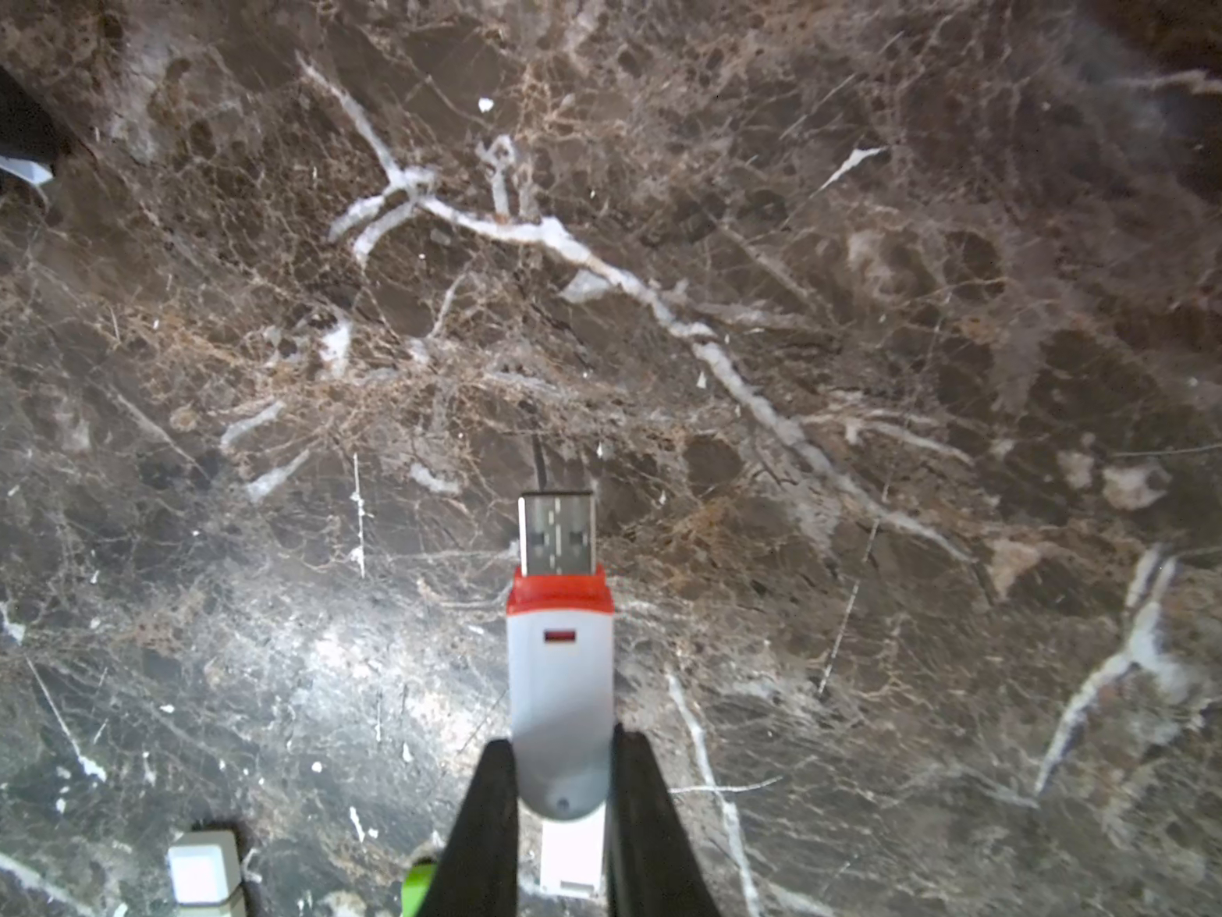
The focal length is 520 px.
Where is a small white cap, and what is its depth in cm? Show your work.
Location: (200, 856)
Edge pixels: (170, 873), (239, 863)
Apparent size = sqrt((239 - 170)^2 + (873 - 863)^2) = 70 px
Real size ≈ 2.0 cm
Depth = focal length * real size / apparent size = 520 * 2.0 / 70 = 14.9 cm
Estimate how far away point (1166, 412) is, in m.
0.139
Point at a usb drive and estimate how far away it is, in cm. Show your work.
Location: (560, 606)
Edge pixels: (559, 492), (561, 819)
Apparent size = sqrt((561 - 559)^2 + (819 - 492)^2) = 327 px
Real size ≈ 5.2 cm
Depth = focal length * real size / apparent size = 520 * 5.2 / 327 = 8.3 cm
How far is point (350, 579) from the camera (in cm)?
15.9
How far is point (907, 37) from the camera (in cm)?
13.9
